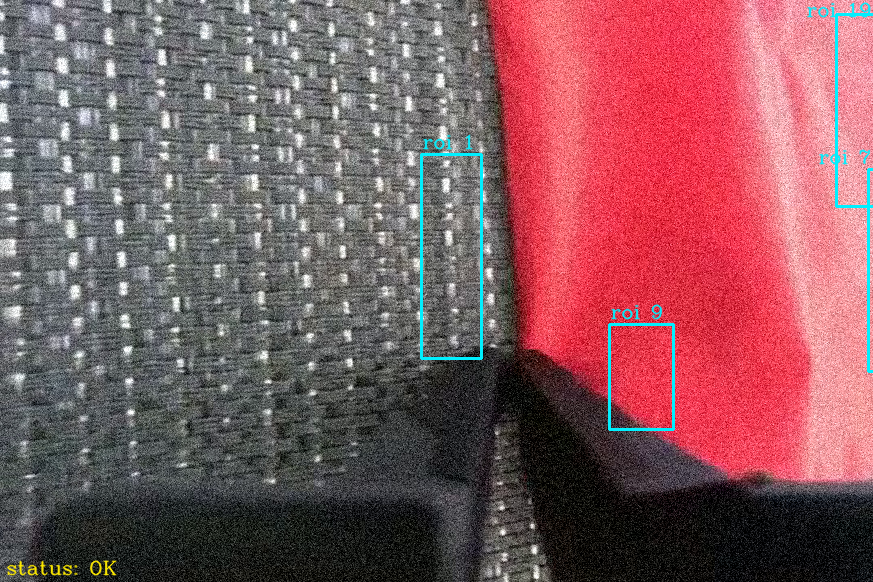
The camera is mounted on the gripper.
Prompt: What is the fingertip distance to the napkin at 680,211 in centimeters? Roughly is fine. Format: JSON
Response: {"estimate_cm": 5}

